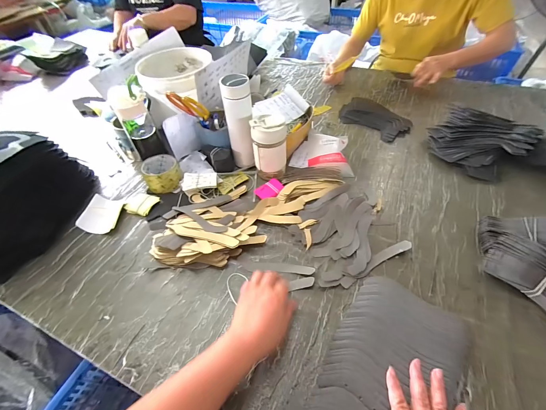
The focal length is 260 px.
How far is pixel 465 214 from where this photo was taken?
0.571 m

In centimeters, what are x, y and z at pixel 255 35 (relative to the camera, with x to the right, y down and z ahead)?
(-7.2, -70.7, 106.6)

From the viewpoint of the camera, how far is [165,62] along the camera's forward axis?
0.769 m

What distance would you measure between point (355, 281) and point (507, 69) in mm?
2341

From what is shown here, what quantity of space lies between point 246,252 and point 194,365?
9.10 inches

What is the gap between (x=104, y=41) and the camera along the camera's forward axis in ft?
4.327

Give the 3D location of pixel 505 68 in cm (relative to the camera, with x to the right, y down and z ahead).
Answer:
(168.0, -98.4, 184.1)

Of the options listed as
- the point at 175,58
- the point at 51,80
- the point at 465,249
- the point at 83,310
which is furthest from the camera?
the point at 51,80

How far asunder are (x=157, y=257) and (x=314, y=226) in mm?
332

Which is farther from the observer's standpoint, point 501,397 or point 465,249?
point 465,249

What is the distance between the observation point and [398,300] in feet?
1.385

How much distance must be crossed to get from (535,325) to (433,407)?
0.260m

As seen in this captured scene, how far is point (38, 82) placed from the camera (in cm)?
105.1

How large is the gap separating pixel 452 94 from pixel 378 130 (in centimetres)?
35.7

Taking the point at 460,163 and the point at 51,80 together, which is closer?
the point at 460,163

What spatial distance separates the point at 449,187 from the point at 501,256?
21.4 centimetres

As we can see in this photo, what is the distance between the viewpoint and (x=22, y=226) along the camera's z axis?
52.1cm

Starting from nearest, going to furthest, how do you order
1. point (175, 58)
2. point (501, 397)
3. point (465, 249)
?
point (501, 397) < point (465, 249) < point (175, 58)

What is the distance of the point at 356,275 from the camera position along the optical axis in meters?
0.481

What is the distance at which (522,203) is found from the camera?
58.8cm

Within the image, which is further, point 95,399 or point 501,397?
point 95,399

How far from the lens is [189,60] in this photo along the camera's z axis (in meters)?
0.785

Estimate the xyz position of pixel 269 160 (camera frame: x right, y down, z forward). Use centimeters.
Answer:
(-0.8, -10.9, 62.6)
